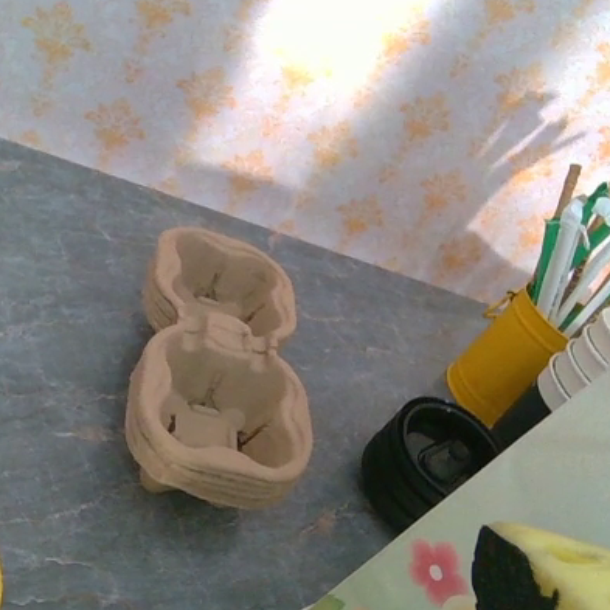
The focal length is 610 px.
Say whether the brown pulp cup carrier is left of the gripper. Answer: yes
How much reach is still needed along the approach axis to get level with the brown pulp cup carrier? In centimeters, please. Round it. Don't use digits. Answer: twenty-seven centimetres
